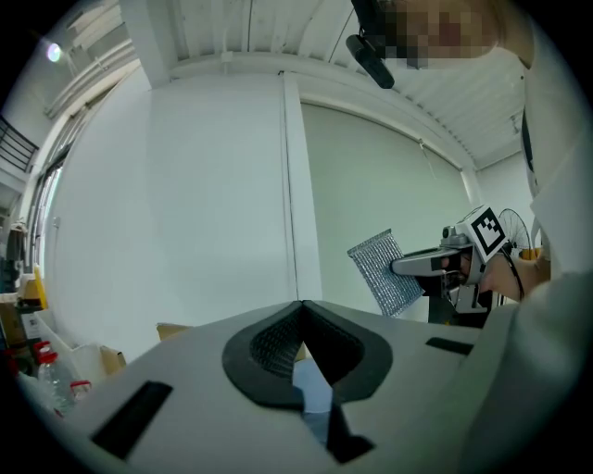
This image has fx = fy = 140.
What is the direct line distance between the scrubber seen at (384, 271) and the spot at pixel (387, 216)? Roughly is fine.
Roughly 97 centimetres.

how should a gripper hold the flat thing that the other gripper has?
pinch it gently by one edge or corner, since it looks soft and could get squashed.

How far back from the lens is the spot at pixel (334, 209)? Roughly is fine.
Roughly 87 centimetres.

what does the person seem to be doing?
using a hand-held gripper to pick up or move an item

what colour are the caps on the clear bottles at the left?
the bottle caps are red.

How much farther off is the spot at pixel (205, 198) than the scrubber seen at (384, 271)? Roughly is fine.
Roughly 31 centimetres.

